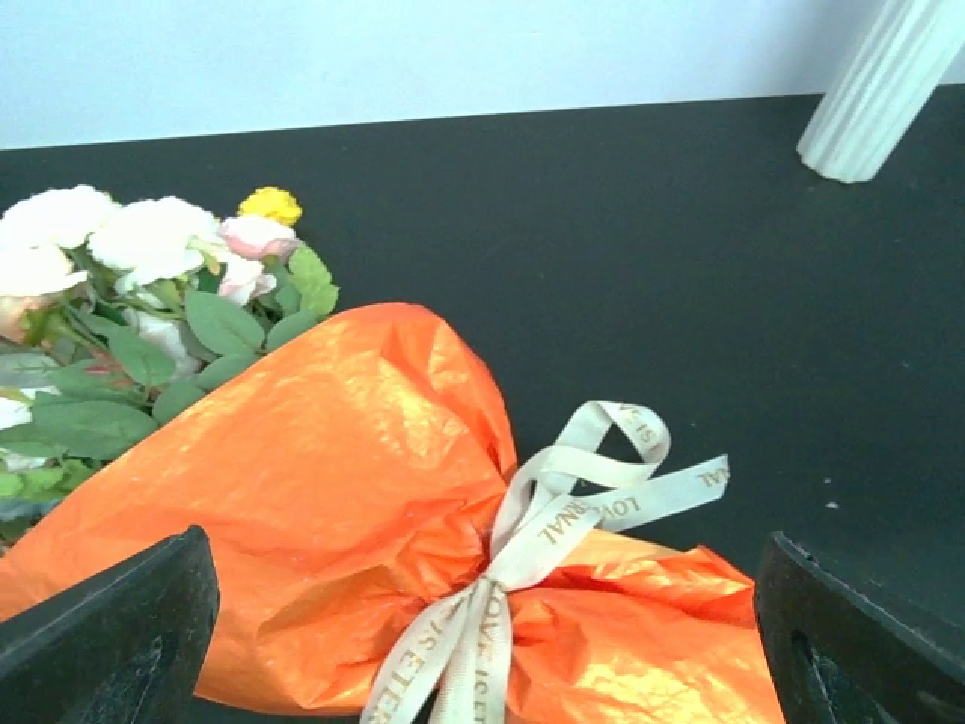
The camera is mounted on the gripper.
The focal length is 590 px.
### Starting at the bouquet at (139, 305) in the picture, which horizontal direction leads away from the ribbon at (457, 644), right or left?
left

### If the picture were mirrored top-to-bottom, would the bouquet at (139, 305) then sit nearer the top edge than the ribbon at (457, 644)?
no

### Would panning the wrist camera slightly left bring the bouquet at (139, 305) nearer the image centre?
yes

